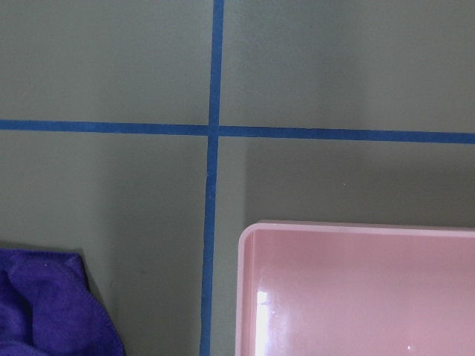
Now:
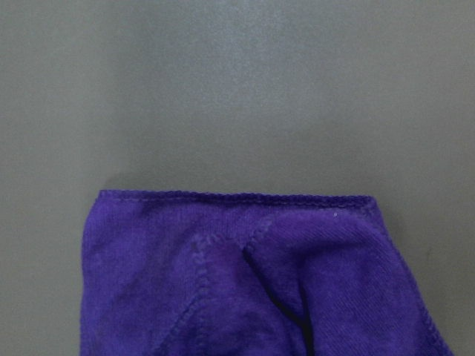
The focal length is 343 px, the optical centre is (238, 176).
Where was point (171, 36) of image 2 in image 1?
out of view
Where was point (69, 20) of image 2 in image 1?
out of view
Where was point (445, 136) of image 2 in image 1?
[126, 223]
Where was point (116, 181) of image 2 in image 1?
out of view
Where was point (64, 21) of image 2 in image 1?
out of view
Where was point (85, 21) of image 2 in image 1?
out of view
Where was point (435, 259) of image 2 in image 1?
[116, 286]
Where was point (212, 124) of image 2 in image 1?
[8, 210]
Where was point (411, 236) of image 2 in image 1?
[104, 274]
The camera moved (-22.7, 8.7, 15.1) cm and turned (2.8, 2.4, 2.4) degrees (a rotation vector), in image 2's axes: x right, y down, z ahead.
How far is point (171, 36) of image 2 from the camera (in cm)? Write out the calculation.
In image 1: out of view, so can't triangulate
Estimated depth ≈ 18.0 cm
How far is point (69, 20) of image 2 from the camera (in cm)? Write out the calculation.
In image 1: out of view, so can't triangulate
Estimated depth ≈ 18.1 cm
